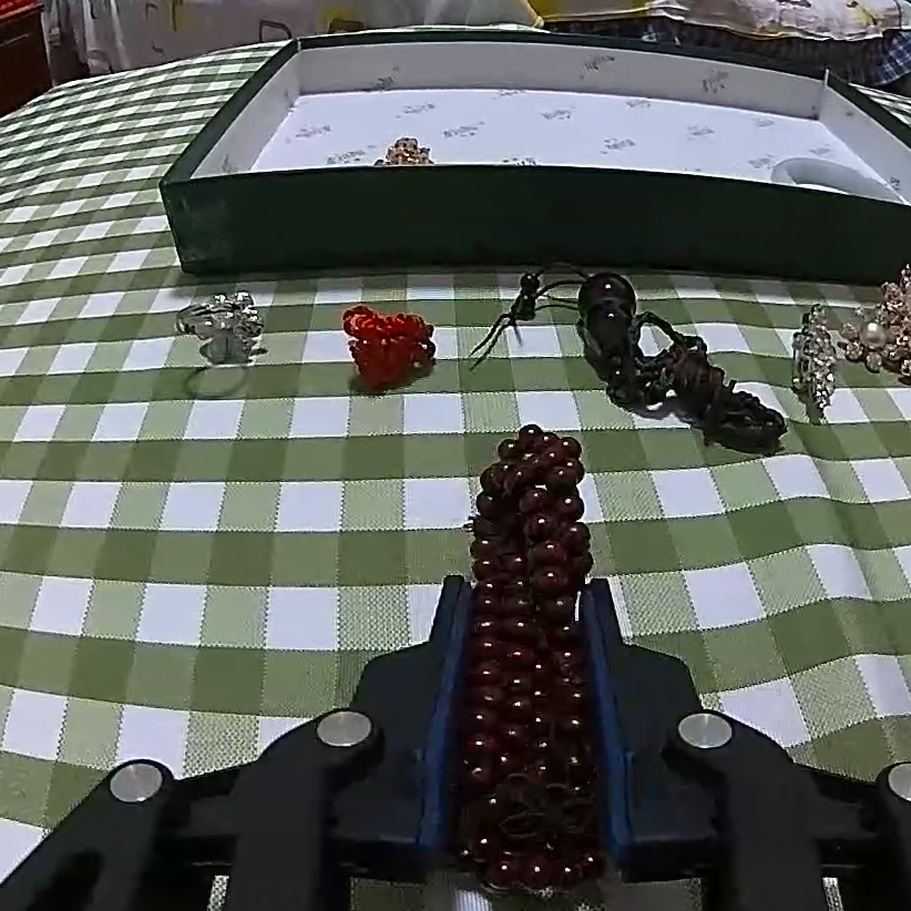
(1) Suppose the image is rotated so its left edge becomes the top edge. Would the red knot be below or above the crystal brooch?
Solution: Above
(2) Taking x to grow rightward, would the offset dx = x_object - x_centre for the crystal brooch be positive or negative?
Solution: Positive
